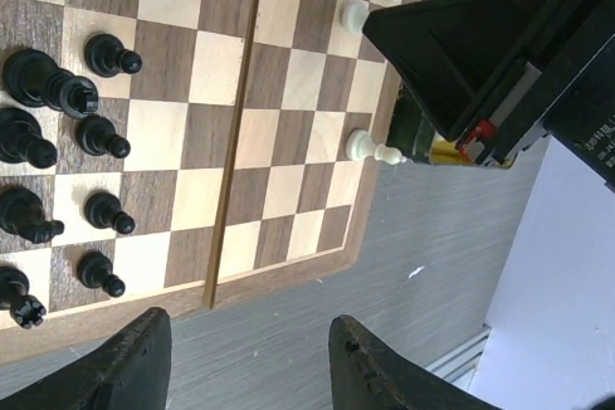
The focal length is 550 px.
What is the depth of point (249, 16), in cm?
24.7
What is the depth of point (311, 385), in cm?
48.7
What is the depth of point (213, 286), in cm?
29.9
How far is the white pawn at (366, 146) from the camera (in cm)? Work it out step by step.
True size: about 3.1 cm
Endpoints: (347, 144), (396, 149)
Size in the image = sqrt((396 - 347)^2 + (149 - 144)^2) = 49 px
Depth = focal length * true size / size in the image = 550 * 3.1 / 49 = 34.8 cm
